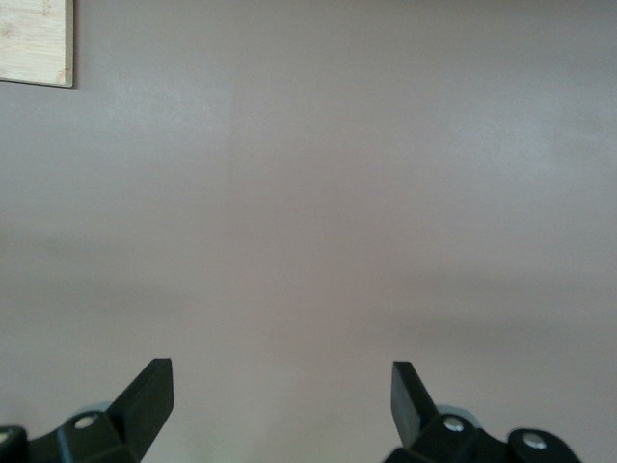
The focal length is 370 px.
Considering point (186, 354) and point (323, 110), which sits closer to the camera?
point (323, 110)

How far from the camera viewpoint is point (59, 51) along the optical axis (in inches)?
20.98

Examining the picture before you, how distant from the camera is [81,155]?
56.0 cm

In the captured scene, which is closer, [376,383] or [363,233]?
[363,233]

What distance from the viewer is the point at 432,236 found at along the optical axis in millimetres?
560

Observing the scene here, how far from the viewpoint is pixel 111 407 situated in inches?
4.56

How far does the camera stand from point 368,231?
563 mm

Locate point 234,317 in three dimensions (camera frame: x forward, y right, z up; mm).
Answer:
(593, -121, -135)

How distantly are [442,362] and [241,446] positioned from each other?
1.200ft

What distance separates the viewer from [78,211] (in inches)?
22.60

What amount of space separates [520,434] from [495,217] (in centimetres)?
50.9

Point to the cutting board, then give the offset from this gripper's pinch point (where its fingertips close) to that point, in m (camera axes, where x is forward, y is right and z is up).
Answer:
[34, 39], offset (0.369, -0.387, 0.339)

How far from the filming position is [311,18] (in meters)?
0.52

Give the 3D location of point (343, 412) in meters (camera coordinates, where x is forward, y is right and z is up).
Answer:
(0.612, 0.054, -0.296)

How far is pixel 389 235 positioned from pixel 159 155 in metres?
0.36

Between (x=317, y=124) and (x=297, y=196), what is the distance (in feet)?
0.35

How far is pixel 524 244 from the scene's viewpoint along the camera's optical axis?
55.7 cm

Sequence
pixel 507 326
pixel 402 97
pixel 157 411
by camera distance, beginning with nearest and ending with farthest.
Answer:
pixel 157 411 < pixel 402 97 < pixel 507 326
